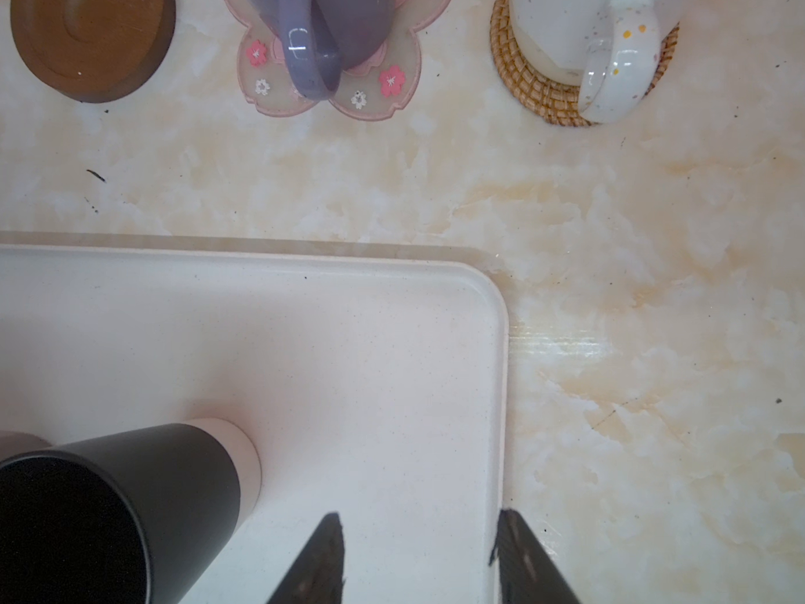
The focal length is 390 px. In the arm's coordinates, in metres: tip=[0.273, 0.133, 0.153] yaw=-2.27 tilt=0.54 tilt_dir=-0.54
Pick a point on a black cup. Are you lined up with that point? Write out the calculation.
Black cup: pixel (28, 560)
Where the gripper would land: (438, 424)
Offset right in the image ≈ -0.171 m
Offset up in the image ≈ -0.044 m
Image right, in the arm's axes = (cos(yaw), sin(yaw)) = (cos(-2.27), sin(-2.27)) = (-0.644, -0.765)
Image up, in the arm's axes = (-sin(yaw), cos(yaw)) = (0.765, -0.644)
Move = offset right · image right + offset up · image up = -0.171 · (-0.644, -0.765) + (-0.044) · (0.765, -0.644) = (0.076, 0.159) m
New position = tip + move = (0.273, 0.133) + (0.076, 0.159) = (0.349, 0.292) m
Length of the move = √(0.076² + 0.159²) = 0.176 m
Lined up (within 0.02 m)? 0.176 ≥ 0.02, so no
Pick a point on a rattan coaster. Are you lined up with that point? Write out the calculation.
Rattan coaster: pixel (547, 96)
Where the gripper would land: (438, 424)
Offset right in the image ≈ 0.062 m
Offset up in the image ≈ 0.181 m
Image right, in the arm's axes = (cos(yaw), sin(yaw)) = (cos(-2.27), sin(-2.27)) = (-0.644, -0.765)
Image up, in the arm's axes = (-sin(yaw), cos(yaw)) = (0.765, -0.644)
Move = offset right · image right + offset up · image up = 0.062 · (-0.644, -0.765) + 0.181 · (0.765, -0.644) = (0.099, -0.164) m
New position = tip + move = (0.273, 0.133) + (0.099, -0.164) = (0.372, -0.031) m
Length of the move = √(0.099² + (-0.164)²) = 0.192 m
Lined up (within 0.02 m)? 0.192 ≥ 0.02, so no
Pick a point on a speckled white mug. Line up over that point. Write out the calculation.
Speckled white mug: pixel (593, 28)
Where the gripper would land: (438, 424)
Offset right in the image ≈ 0.069 m
Offset up in the image ≈ 0.173 m
Image right, in the arm's axes = (cos(yaw), sin(yaw)) = (cos(-2.27), sin(-2.27)) = (-0.644, -0.765)
Image up, in the arm's axes = (-sin(yaw), cos(yaw)) = (0.765, -0.644)
Move = offset right · image right + offset up · image up = 0.069 · (-0.644, -0.765) + 0.173 · (0.765, -0.644) = (0.088, -0.164) m
New position = tip + move = (0.273, 0.133) + (0.088, -0.164) = (0.361, -0.031) m
Length of the move = √(0.088² + (-0.164)²) = 0.186 m
Lined up before the move (within 0.02 m)? 0.186 ≥ 0.02, so no
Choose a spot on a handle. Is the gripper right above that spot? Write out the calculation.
Handle: pixel (624, 55)
Where the gripper would land: (438, 424)
Offset right in the image ≈ 0.071 m
Offset up in the image ≈ 0.145 m
Image right, in the arm's axes = (cos(yaw), sin(yaw)) = (cos(-2.27), sin(-2.27)) = (-0.644, -0.765)
Image up, in the arm's axes = (-sin(yaw), cos(yaw)) = (0.765, -0.644)
Move = offset right · image right + offset up · image up = 0.071 · (-0.644, -0.765) + 0.145 · (0.765, -0.644) = (0.065, -0.148) m
New position = tip + move = (0.273, 0.133) + (0.065, -0.148) = (0.338, -0.015) m
Length of the move = √(0.065² + (-0.148)²) = 0.162 m
Lined up (within 0.02 m)? 0.162 ≥ 0.02, so no
